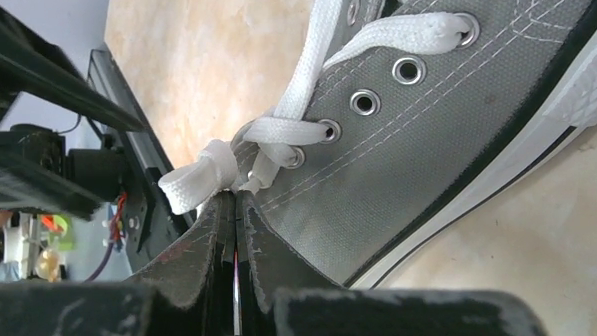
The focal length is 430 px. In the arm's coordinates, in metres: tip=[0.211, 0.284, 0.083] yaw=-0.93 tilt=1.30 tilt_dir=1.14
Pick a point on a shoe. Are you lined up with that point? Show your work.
Shoe: pixel (488, 25)
Going straight down, the gripper lands at: (288, 200)
Gap right in the picture: about 0.075 m
Gap up in the picture: about 0.044 m
Picture right, in the arm's axes = (cos(yaw), sin(yaw)) = (cos(-0.93), sin(-0.93)) = (0.598, -0.802)
Picture up, in the arm's axes = (-sin(yaw), cos(yaw)) = (0.802, 0.598)
Move = gap right * picture right + gap up * picture up = 0.075 * (0.598, -0.802) + 0.044 * (0.802, 0.598) = (0.080, -0.034) m
New position = tip + move = (0.211, 0.284) + (0.080, -0.034) = (0.291, 0.250) m
Distance to move = sqrt(0.080^2 + (-0.034)^2) = 0.087 m
Lined up (within 0.02 m)? 0.087 >= 0.02, so no
